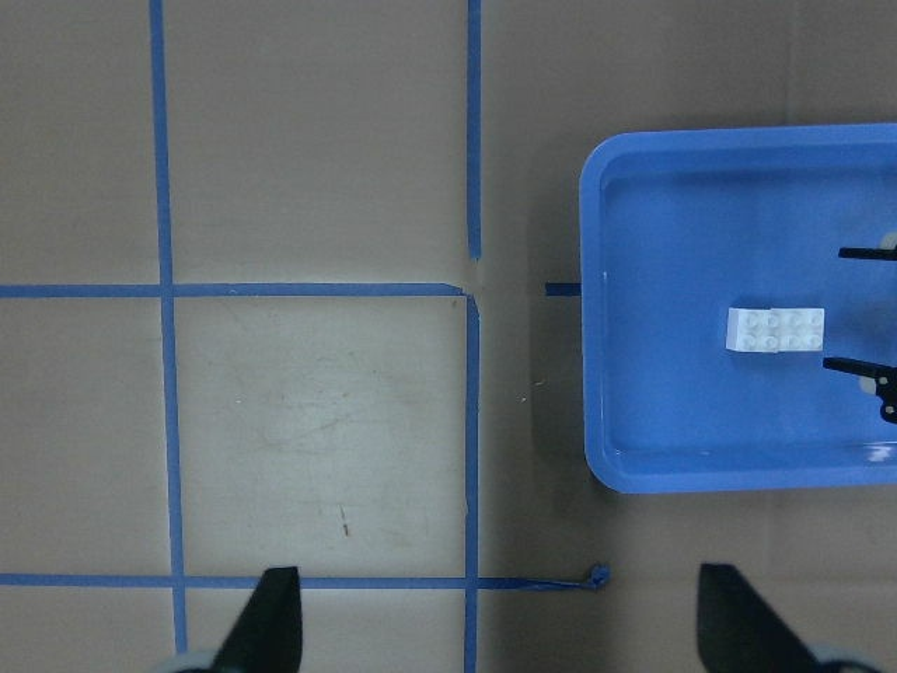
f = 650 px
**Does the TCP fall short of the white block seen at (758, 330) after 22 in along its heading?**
no

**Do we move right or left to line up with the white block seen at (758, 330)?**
My answer: right.

